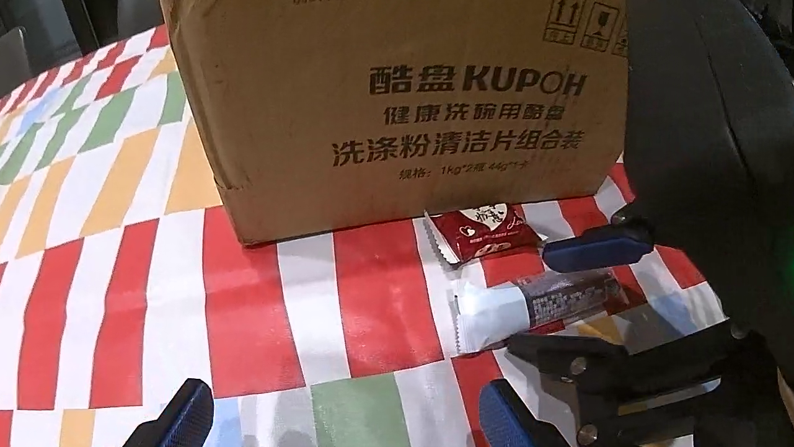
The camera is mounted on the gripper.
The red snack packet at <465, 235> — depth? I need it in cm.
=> 18 centimetres.
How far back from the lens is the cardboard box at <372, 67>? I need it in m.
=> 0.12 metres.
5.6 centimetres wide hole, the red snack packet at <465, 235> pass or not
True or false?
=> True.
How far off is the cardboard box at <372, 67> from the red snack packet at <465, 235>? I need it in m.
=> 0.09 metres.
